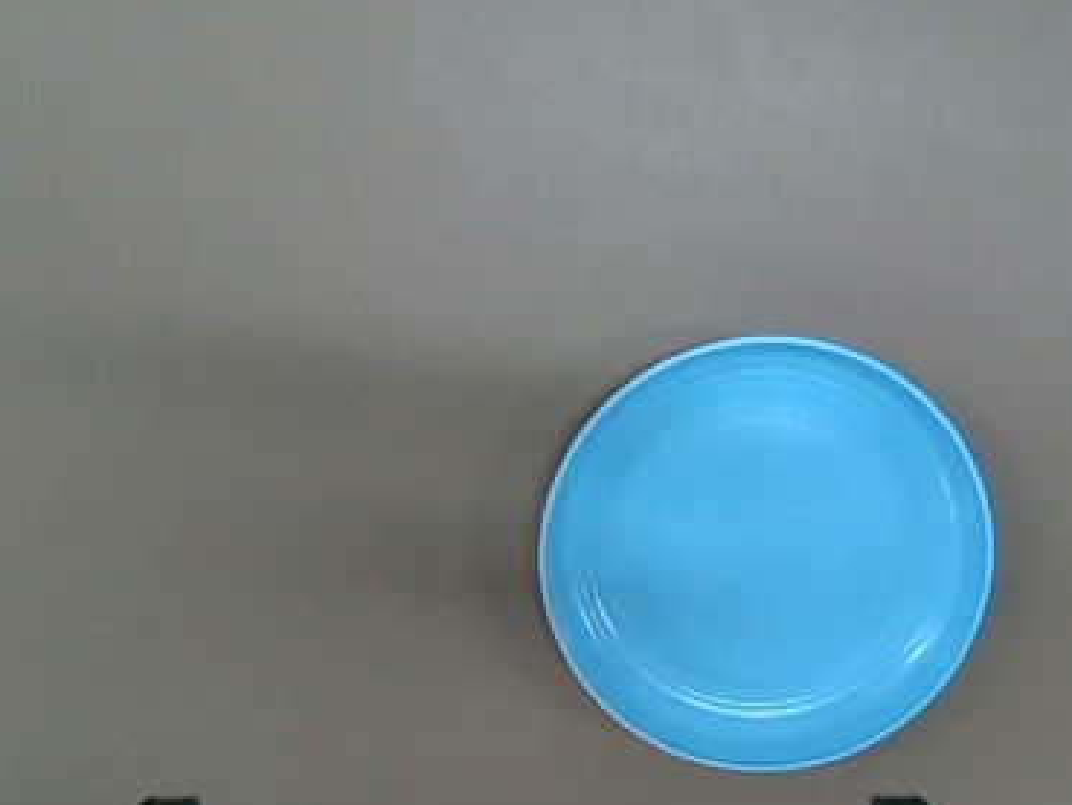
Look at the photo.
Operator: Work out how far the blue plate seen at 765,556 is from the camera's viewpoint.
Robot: Around 51.3 cm.
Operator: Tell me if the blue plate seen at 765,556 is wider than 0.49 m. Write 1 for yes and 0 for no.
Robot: 0
